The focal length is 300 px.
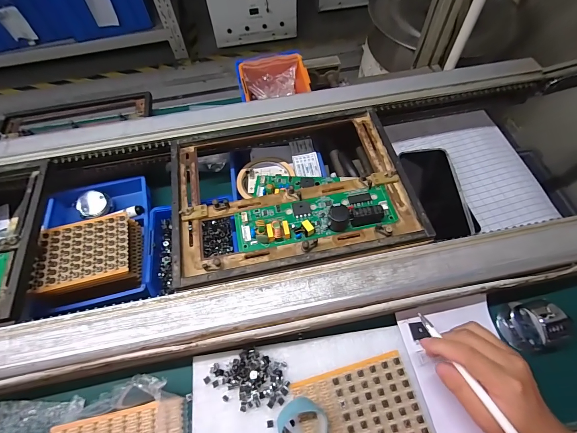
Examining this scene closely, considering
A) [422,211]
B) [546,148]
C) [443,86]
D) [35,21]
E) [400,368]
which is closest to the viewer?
[400,368]

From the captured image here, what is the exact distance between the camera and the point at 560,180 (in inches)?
39.83

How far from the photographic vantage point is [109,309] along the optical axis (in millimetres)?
318

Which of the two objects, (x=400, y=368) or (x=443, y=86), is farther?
(x=443, y=86)

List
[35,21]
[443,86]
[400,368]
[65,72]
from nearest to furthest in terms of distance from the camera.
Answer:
1. [400,368]
2. [443,86]
3. [35,21]
4. [65,72]

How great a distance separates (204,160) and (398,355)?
412 mm

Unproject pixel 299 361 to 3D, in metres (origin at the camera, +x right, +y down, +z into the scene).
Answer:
(0.012, 0.158, 0.333)

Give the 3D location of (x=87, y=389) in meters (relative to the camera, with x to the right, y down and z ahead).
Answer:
(-0.222, 0.192, 0.336)

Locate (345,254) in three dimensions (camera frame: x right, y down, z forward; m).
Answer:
(0.064, 0.042, 0.340)

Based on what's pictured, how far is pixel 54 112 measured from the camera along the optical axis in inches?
25.30

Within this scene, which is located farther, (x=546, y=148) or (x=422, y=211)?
(x=546, y=148)

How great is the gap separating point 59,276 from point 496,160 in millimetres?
686

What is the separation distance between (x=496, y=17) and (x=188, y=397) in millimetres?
1248

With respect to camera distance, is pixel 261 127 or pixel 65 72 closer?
pixel 261 127

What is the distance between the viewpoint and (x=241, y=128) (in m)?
0.445

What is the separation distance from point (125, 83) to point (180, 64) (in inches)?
13.88

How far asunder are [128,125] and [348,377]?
446 mm

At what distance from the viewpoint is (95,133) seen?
1.469ft

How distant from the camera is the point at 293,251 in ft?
1.143

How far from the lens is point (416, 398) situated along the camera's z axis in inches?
12.39

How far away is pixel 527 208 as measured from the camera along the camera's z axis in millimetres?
477

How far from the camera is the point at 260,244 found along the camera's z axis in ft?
1.163

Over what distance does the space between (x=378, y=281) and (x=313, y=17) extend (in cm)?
246.4
